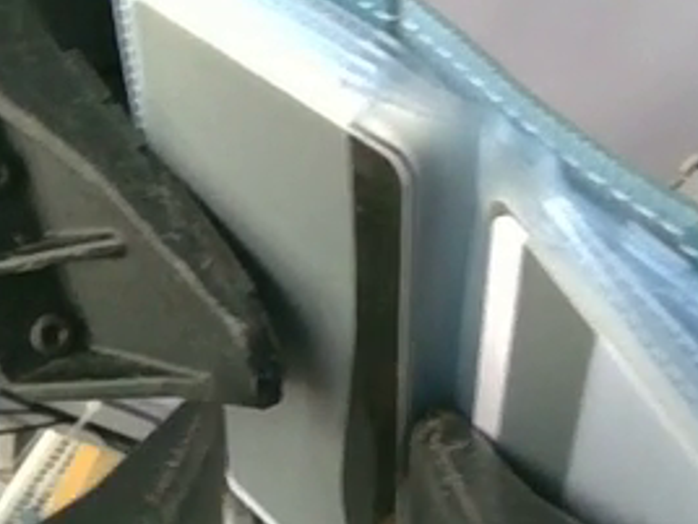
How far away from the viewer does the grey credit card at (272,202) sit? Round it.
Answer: About 14 centimeters.
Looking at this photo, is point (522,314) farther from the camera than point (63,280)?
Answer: no
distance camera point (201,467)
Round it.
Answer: The camera is 12 centimeters from point (201,467).
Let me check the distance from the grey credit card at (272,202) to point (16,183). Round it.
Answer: That's roughly 8 centimeters.
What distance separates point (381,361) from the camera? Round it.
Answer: About 13 centimeters.
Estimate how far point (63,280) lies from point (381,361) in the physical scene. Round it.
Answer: 9 centimeters
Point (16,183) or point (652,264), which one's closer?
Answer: Point (652,264) is closer to the camera.
